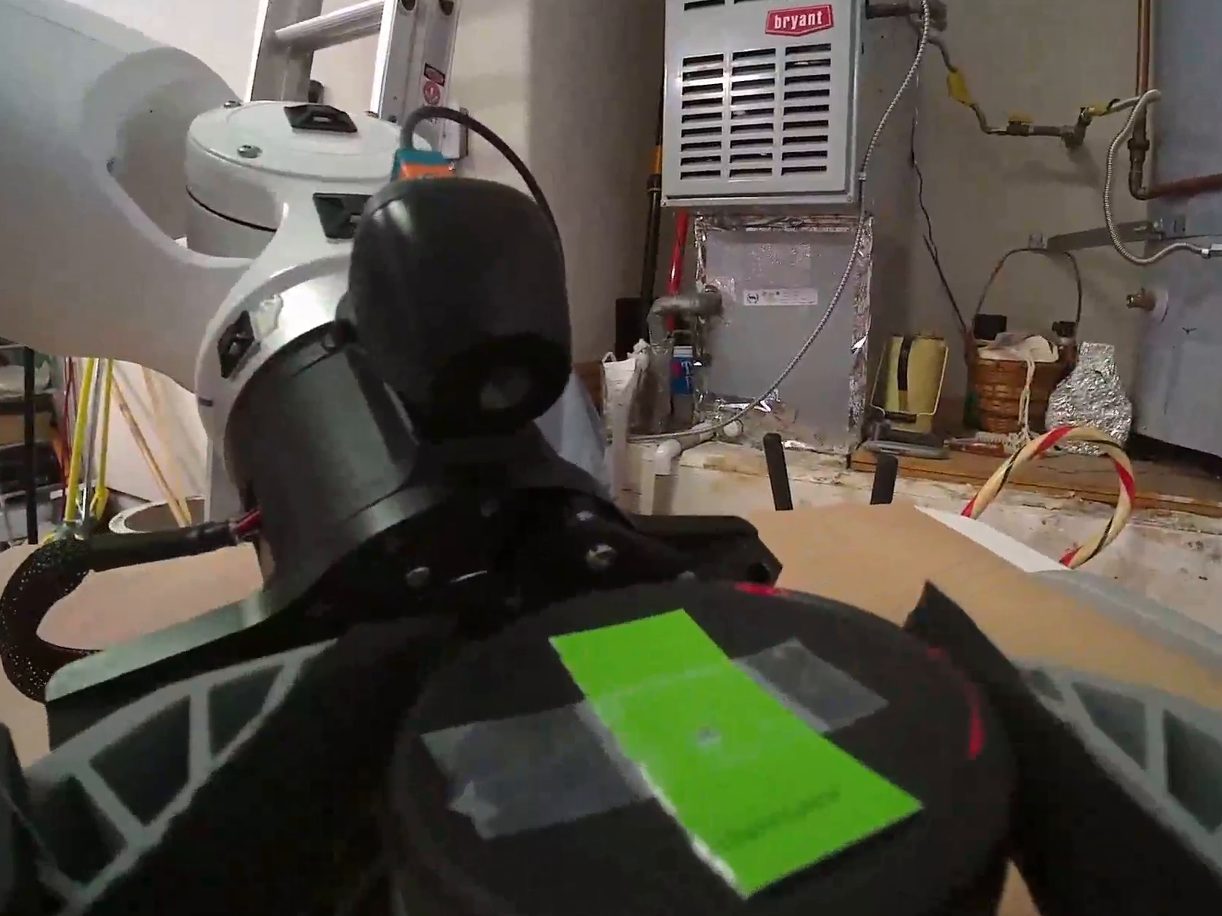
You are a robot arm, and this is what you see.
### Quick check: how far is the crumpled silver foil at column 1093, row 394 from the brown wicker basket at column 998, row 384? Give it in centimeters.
17.9

